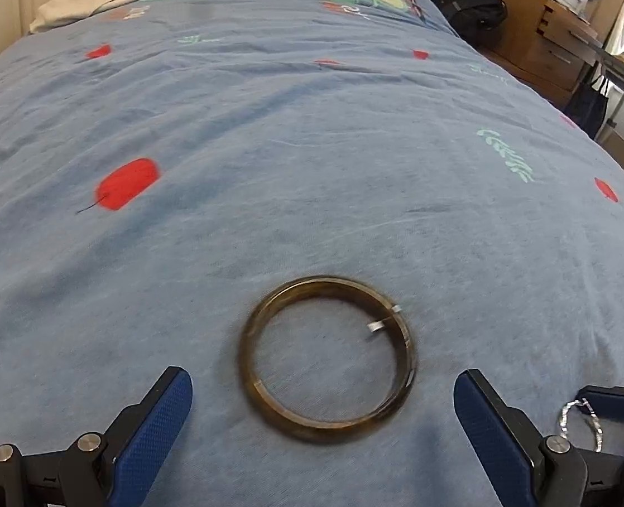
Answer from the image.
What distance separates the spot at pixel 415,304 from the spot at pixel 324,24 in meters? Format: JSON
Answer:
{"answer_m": 0.618}
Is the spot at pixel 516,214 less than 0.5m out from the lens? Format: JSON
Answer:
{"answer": true}
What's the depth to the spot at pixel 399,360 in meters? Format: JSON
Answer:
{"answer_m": 0.141}
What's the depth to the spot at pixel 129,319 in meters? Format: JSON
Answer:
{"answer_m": 0.137}
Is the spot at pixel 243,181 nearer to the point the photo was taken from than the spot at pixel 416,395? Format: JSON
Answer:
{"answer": false}
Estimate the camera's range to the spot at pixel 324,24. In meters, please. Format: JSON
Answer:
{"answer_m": 0.563}
